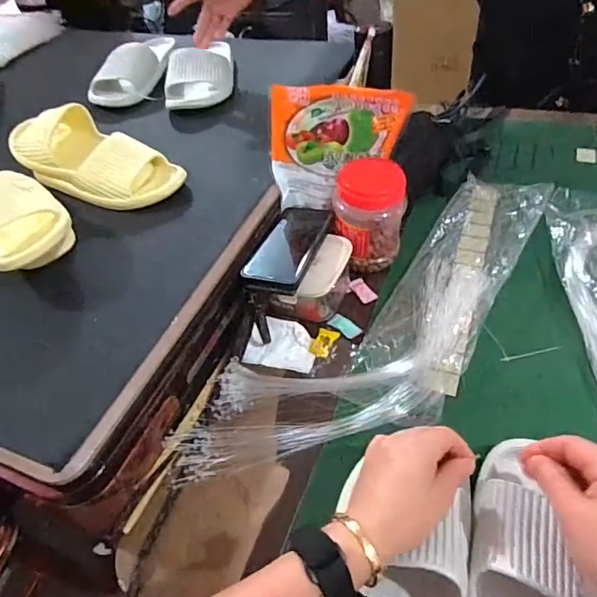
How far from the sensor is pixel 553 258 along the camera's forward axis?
2.123ft

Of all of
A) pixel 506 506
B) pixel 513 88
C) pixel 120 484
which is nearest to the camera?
pixel 506 506

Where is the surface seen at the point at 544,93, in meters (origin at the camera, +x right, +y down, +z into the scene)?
(0.511, -0.425, 1.010)

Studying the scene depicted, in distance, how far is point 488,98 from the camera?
111.8 centimetres

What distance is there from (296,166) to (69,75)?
2.335ft

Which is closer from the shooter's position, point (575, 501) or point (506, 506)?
point (575, 501)

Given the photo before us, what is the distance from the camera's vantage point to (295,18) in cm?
130.3

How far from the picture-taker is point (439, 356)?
0.566 m

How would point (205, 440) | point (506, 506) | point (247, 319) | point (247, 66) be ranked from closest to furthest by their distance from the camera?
point (506, 506) → point (205, 440) → point (247, 319) → point (247, 66)

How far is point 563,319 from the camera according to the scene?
1.930 feet

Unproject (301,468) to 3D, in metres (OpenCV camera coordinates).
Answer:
(0.004, 0.178, 0.511)

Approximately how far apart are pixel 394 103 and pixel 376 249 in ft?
0.614

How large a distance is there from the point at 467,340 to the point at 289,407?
0.743 ft

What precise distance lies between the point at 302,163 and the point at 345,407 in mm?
332

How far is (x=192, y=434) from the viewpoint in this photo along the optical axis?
21.12 inches

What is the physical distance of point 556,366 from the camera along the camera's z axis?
55.0 cm

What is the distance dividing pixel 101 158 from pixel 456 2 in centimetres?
152.4

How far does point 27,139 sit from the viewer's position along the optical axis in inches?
28.63

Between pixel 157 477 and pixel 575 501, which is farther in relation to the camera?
pixel 157 477

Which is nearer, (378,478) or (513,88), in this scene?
(378,478)

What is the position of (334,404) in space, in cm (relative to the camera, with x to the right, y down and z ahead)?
(4.1, 11.9, 55.1)

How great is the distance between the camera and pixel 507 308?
60.7 cm

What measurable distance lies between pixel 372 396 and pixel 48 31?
1221 millimetres
